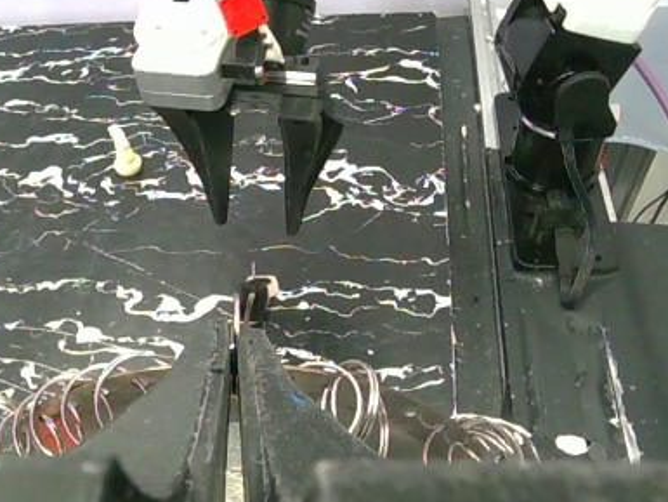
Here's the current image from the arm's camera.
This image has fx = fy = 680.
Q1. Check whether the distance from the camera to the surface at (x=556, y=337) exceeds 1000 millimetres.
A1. No.

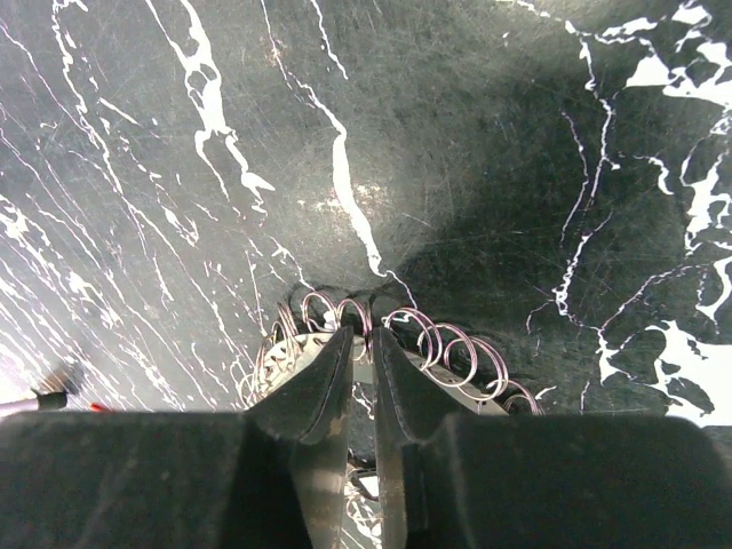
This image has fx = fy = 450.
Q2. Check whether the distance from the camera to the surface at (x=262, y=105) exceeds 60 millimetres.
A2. Yes.

